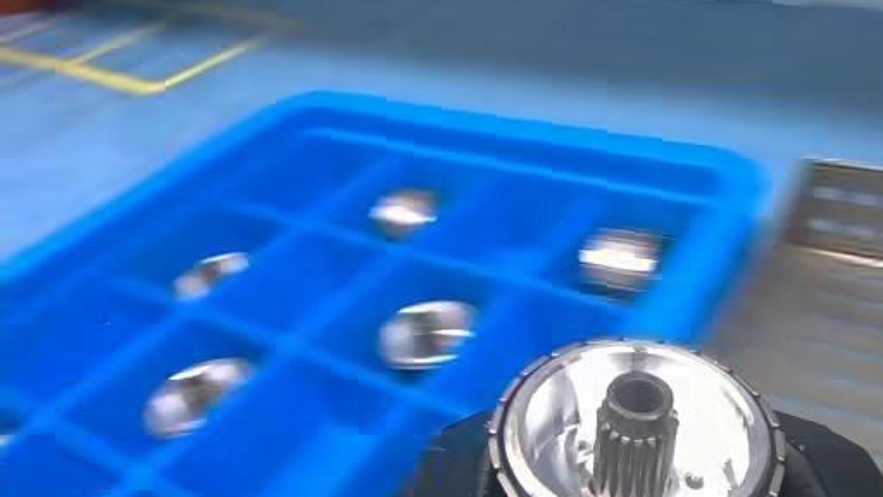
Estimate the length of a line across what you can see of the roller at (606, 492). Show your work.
True size ~ 3.1 cm
Edge pixels: (499, 492), (775, 492)
Size in the image = 775 - 499 = 276 px
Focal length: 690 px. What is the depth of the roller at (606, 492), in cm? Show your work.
Distance from the camera = focal length * true size / size in the image = 690 * 3.1 / 276 = 7.8 cm
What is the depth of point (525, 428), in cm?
8.1
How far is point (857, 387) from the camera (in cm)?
26.7
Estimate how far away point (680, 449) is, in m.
0.081
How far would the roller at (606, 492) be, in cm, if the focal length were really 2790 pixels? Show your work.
Distance from the camera = focal length * true size / size in the image = 2790 * 3.1 / 276 = 31.3 cm
